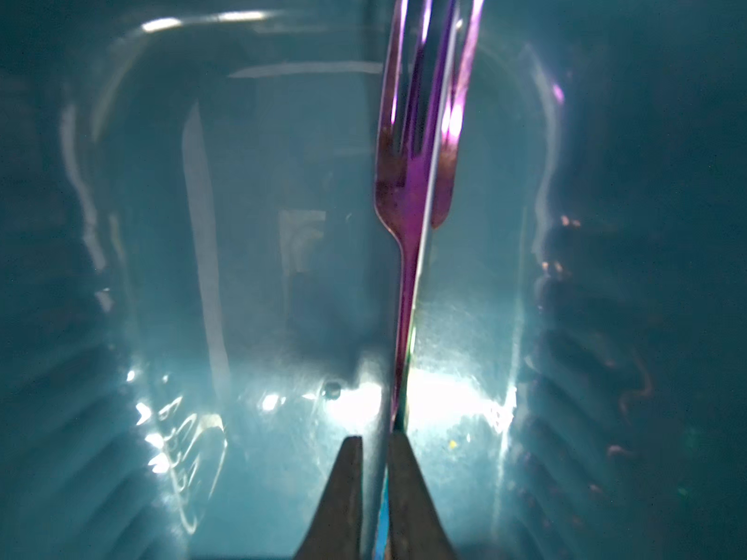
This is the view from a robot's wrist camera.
Operator: Which way and how far, horizontally and vertically, to line the fingers up with the fork at (411, 185)? Use centimeters.
Robot: Move the gripper 1.3 centimeters right and 6.8 centimeters up.
Operator: Checking: how far is the fork at (411, 185) from my camera right now? Use centimeters.
Robot: It's 9.2 centimeters away.
